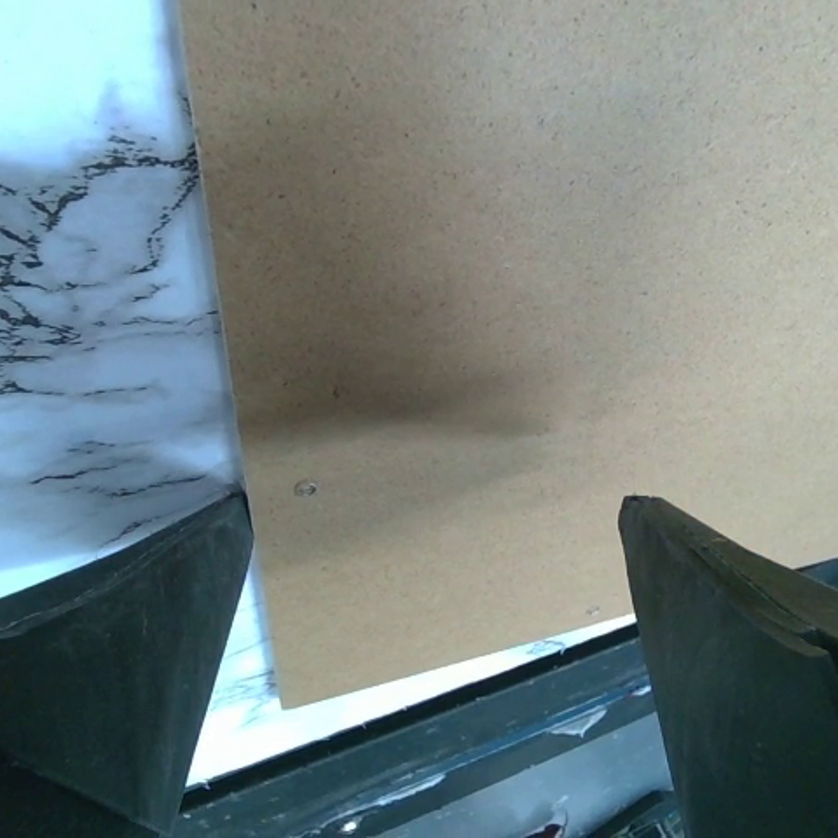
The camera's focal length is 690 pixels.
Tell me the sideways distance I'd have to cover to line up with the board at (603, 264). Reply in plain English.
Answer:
33 millimetres right.
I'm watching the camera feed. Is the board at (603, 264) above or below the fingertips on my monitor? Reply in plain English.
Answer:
The board at (603, 264) appears above the fingertips in the camera image.
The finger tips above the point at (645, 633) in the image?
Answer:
Yes.
